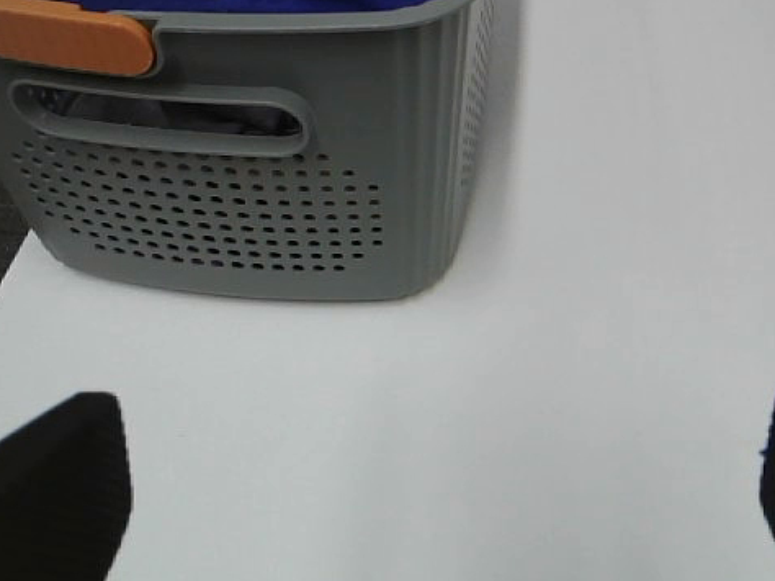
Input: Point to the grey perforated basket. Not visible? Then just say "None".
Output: (255, 190)
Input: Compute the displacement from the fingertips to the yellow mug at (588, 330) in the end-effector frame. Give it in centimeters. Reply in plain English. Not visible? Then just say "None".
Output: None
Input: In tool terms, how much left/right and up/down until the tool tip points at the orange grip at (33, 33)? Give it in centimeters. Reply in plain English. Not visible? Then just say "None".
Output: Pointing the fingers straight at the orange grip at (33, 33) calls for a shift of 14.4 centimetres left and 3.6 centimetres up.
